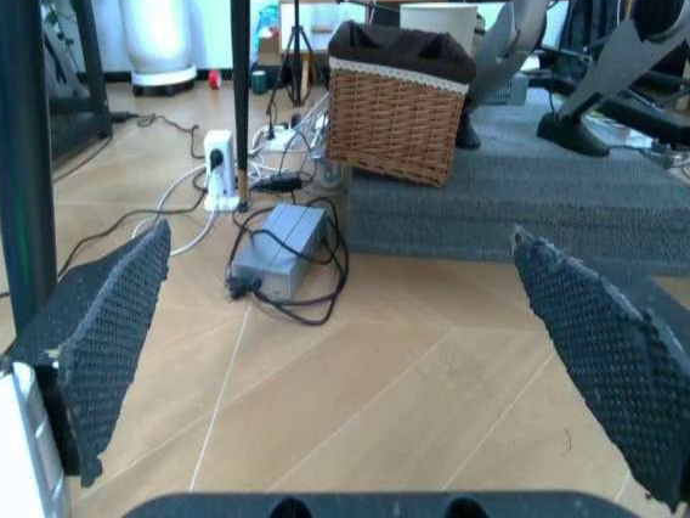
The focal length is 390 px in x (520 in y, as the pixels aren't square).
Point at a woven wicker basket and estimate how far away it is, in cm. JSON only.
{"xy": [394, 117], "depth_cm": 87.8}
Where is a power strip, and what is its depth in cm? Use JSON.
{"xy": [261, 262], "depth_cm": 83.2}
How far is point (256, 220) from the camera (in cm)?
107.9
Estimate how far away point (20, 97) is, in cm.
31.0
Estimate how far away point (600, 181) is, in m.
0.902
